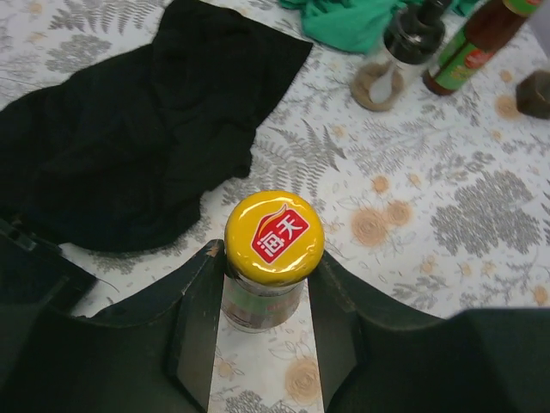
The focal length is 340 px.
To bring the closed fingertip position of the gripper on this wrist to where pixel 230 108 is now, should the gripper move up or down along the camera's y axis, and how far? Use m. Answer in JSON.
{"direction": "up", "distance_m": 0.116}

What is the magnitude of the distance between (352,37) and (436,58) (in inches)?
4.32

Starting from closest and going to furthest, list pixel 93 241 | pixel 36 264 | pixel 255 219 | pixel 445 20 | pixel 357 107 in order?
1. pixel 255 219
2. pixel 36 264
3. pixel 93 241
4. pixel 357 107
5. pixel 445 20

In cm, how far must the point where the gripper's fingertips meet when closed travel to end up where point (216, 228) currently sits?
20.8

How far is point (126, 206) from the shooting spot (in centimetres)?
32.0

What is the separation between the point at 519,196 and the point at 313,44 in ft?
1.061

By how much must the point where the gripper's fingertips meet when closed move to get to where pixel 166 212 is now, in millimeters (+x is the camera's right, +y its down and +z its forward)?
(-97, -15, 175)

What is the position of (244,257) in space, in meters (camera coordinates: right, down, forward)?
(-0.007, 0.015, 0.103)

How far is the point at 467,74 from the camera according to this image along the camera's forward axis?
40.3 cm

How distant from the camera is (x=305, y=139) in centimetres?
39.7

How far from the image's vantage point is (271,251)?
0.104 metres

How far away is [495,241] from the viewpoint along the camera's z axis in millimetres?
393

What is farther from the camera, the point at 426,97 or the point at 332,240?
the point at 426,97

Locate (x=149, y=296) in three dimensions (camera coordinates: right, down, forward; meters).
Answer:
(-0.029, 0.021, 0.082)

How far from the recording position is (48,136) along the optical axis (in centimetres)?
33.3

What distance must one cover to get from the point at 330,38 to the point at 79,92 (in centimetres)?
30.2

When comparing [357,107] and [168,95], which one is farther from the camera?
[357,107]

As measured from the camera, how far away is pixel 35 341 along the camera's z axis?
0.106 ft

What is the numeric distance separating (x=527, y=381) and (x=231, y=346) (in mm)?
55

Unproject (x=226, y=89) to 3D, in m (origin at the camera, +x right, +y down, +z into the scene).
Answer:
(-0.042, -0.120, 0.336)

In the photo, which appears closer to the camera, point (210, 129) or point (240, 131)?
point (210, 129)

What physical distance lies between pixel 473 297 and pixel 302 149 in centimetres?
25.2

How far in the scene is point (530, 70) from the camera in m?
0.484

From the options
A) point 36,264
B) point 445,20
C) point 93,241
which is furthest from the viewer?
point 445,20

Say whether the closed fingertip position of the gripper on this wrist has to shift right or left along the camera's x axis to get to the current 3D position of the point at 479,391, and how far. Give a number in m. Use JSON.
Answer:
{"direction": "right", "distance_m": 0.019}

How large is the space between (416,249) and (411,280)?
0.037 meters

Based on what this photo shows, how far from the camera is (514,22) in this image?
33.7 cm
